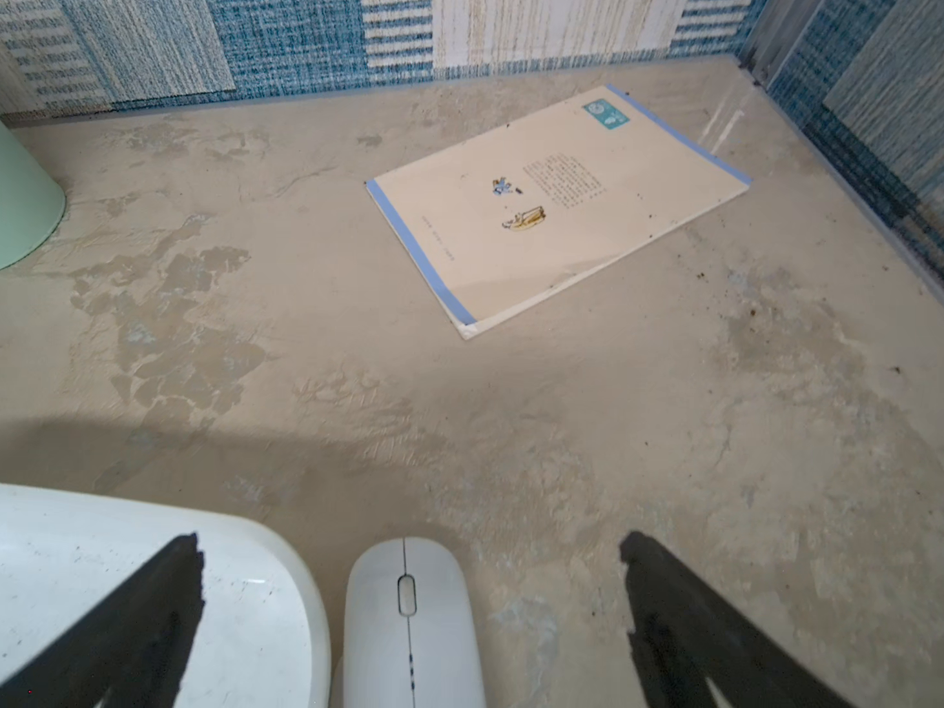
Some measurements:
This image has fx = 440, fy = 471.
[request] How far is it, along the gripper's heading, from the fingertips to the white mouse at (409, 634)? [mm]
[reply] 48 mm.
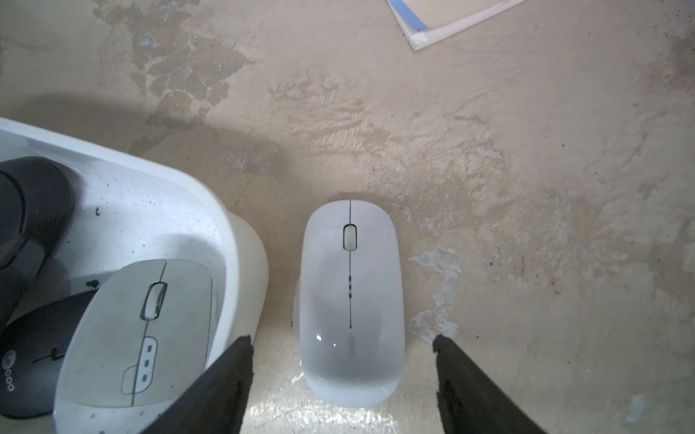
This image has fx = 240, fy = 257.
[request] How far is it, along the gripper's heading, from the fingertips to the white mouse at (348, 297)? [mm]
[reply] 35 mm.
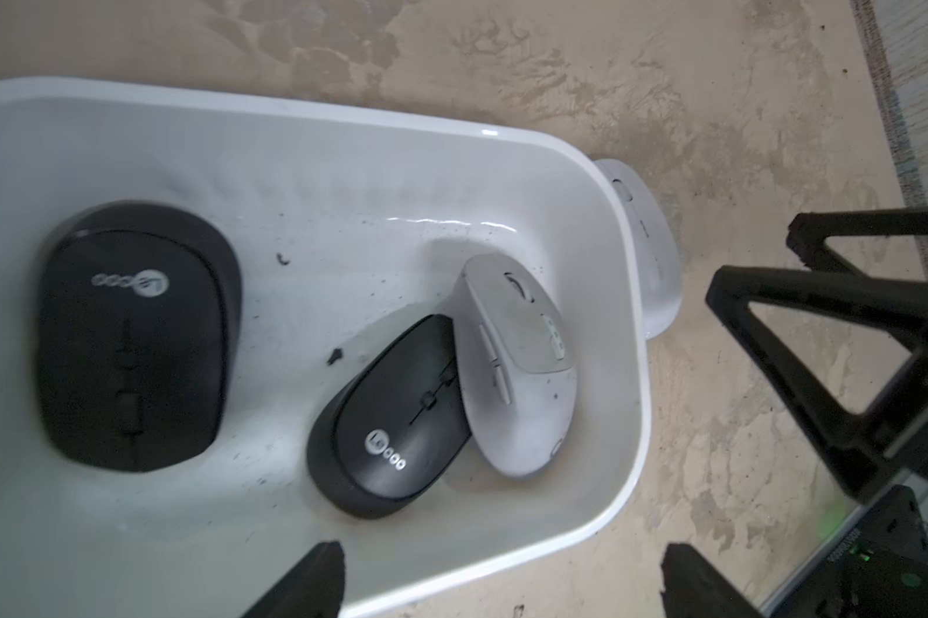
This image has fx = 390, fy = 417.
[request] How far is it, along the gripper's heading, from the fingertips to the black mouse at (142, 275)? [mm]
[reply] 70 mm.
